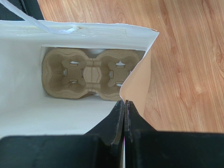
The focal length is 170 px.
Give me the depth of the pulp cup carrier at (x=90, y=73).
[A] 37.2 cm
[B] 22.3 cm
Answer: A
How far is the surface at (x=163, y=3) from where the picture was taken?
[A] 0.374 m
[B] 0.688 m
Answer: A
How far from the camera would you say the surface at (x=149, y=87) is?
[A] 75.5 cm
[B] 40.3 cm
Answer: B
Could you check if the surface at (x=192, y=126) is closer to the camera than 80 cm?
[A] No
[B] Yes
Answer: B
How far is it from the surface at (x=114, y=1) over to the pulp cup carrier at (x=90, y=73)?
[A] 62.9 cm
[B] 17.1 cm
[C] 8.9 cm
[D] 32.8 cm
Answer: B
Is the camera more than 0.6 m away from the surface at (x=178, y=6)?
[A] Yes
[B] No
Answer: B
